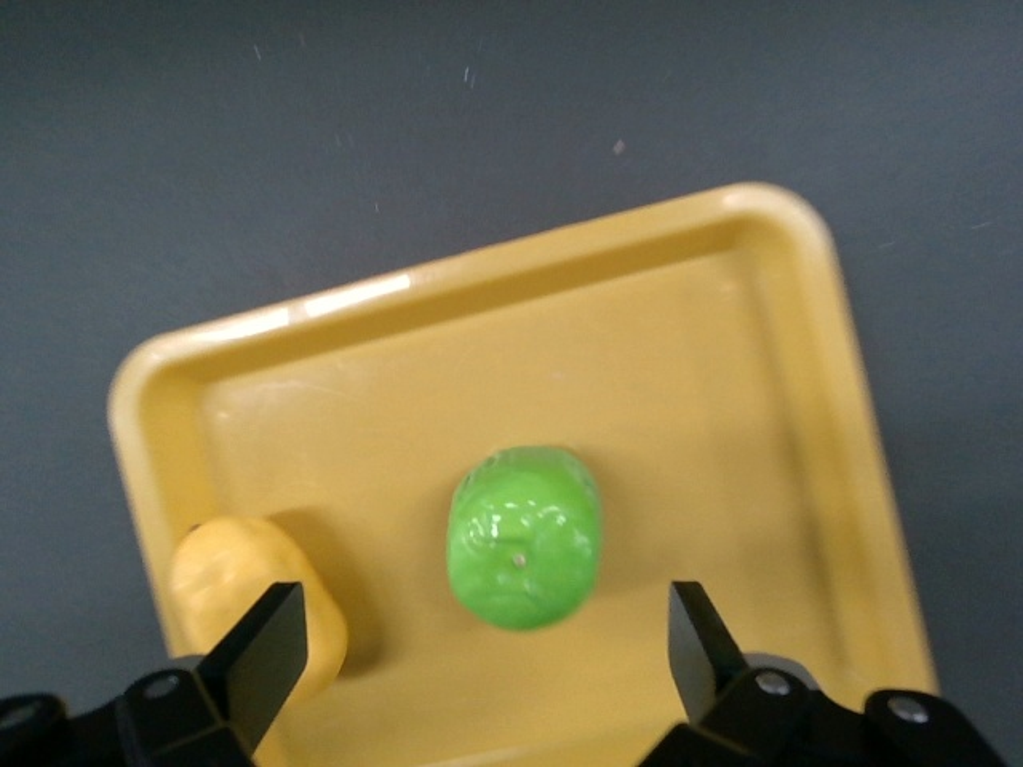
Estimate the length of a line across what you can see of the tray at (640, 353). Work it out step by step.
Actual size ≈ 33.2 cm
Opposite edges: (157, 604), (877, 427)
Size in the image = √((877 - 157)² + (604 - 427)²) = 741 px
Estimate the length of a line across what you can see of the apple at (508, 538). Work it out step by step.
Actual size ≈ 5.9 cm
Opposite edges: (448, 538), (601, 538)
Size in the image = 601 - 448 = 153 px
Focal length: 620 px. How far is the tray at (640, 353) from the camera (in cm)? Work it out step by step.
Depth = focal length × actual size / size in the image = 620 × 33.2 / 741 = 27.8 cm
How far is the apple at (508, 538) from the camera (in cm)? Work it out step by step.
Depth = focal length × actual size / size in the image = 620 × 5.9 / 153 = 23.9 cm
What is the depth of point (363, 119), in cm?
30.2
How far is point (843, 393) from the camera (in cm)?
26.6
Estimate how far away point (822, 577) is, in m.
0.295
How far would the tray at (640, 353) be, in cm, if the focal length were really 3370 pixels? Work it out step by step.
Depth = focal length × actual size / size in the image = 3370 × 33.2 / 741 = 151.0 cm
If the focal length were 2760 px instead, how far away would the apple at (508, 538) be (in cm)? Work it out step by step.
Depth = focal length × actual size / size in the image = 2760 × 5.9 / 153 = 106.4 cm
